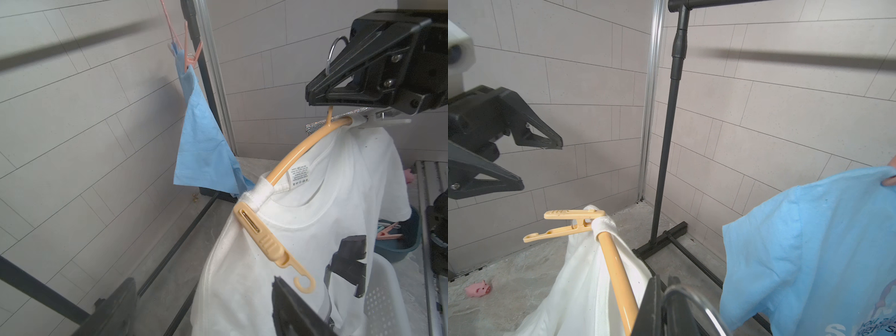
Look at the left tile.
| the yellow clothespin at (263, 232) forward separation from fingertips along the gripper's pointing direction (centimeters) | 5.2 |
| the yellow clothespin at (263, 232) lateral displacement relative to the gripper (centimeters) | 4.7 right |
